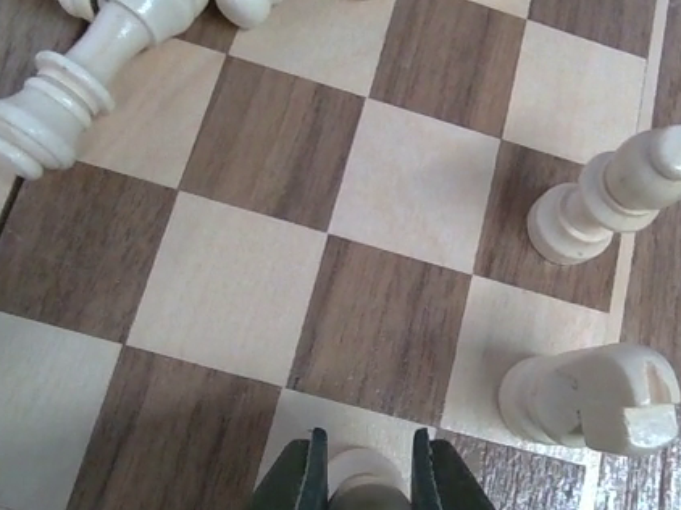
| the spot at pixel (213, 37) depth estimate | 131mm |
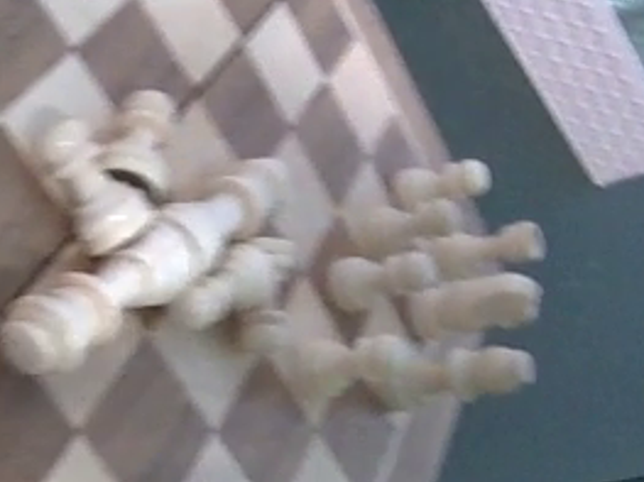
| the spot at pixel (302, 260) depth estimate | 268mm |
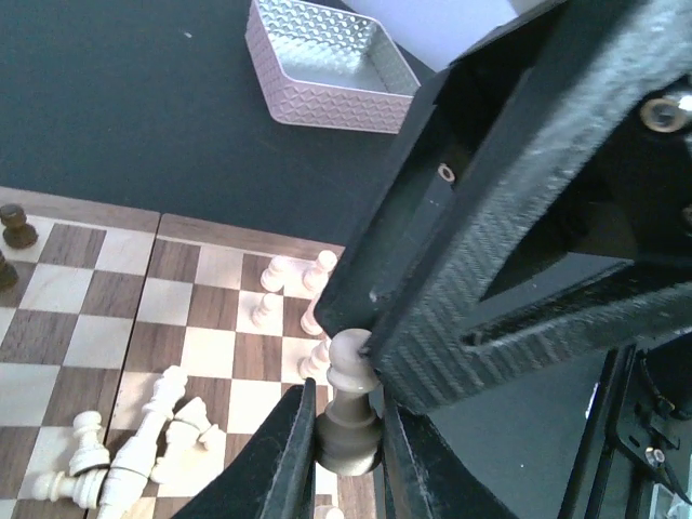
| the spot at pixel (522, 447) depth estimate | 320mm |
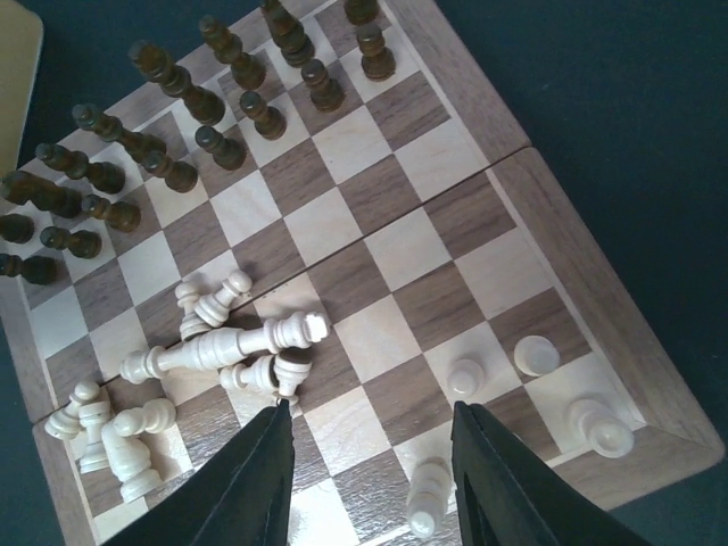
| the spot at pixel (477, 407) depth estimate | 87mm |
